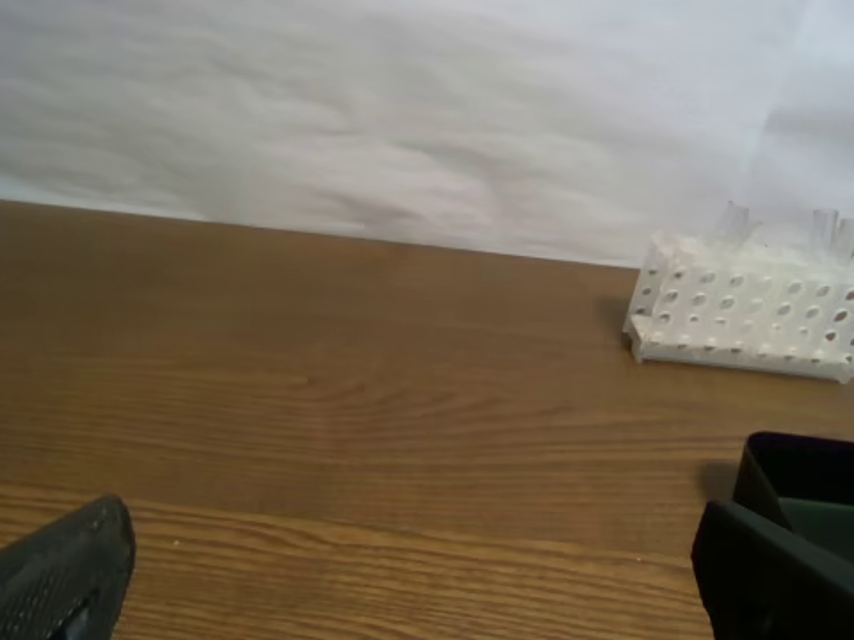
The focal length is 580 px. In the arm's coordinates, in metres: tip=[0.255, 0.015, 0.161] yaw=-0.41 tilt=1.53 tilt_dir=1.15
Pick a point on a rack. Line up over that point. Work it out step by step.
Rack: at (760, 315)
Spot straight below the gripper: below the picture
Gap right in the picture ≈ 0.258 m
Gap up in the picture ≈ 0.331 m
Picture right, in the arm's axes = (cos(yaw), sin(yaw)) = (cos(-0.41), sin(-0.41)) = (0.917, -0.399)
Picture up, in the arm's axes = (-sin(yaw), cos(yaw)) = (0.399, 0.917)
Move = gap right × picture right + gap up × picture up = 0.258 × (0.917, -0.399) + 0.331 × (0.399, 0.917) = (0.369, 0.201) m
New position = tip + move = (0.255, 0.015) + (0.369, 0.201) = (0.624, 0.216) m
Length of the move = √(0.369² + 0.201²) = 0.420 m
Lined up to begin with (within 0.02 m)? 0.420 ≥ 0.02, so no
